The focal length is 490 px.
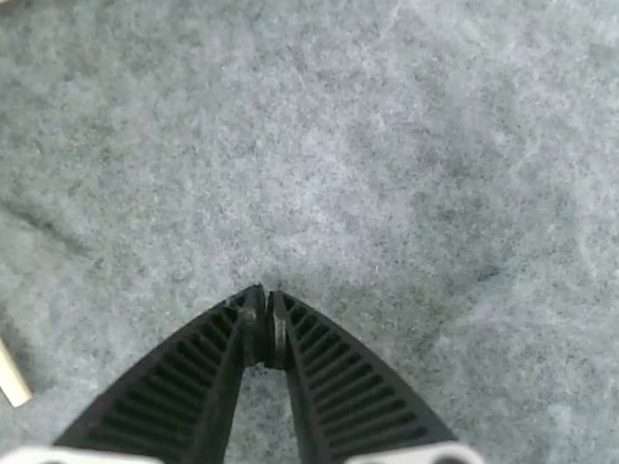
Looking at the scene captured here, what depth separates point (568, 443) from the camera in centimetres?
15.5

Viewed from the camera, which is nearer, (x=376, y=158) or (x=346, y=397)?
(x=346, y=397)

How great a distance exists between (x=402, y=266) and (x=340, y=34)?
0.254ft

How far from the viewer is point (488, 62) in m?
0.17

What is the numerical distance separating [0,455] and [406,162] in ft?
0.45

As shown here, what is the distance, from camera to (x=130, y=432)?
0.269 ft

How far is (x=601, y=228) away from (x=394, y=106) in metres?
0.08

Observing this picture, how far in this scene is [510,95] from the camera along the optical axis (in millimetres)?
170

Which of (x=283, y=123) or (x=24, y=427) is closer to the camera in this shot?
(x=24, y=427)

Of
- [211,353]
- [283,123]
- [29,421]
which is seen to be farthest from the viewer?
[283,123]

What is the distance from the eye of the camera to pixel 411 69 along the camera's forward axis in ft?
0.54

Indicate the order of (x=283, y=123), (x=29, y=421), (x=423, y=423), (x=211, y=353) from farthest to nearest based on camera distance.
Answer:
(x=283, y=123)
(x=29, y=421)
(x=211, y=353)
(x=423, y=423)

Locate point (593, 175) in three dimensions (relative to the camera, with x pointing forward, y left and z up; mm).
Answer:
(172, -98, 20)

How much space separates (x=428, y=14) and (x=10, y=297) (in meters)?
0.15

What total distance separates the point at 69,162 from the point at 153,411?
0.08m

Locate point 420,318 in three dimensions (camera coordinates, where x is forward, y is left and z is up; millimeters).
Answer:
(152, -34, -26)

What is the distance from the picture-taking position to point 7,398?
0.12 metres

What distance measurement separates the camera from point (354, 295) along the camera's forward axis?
0.15m

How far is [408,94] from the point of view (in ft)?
0.53

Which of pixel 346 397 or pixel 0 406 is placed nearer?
pixel 346 397

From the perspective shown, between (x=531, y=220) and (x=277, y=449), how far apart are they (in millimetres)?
107

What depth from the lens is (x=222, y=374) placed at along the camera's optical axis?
97 mm

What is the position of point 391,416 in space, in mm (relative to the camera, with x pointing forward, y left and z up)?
(87, -14, -32)
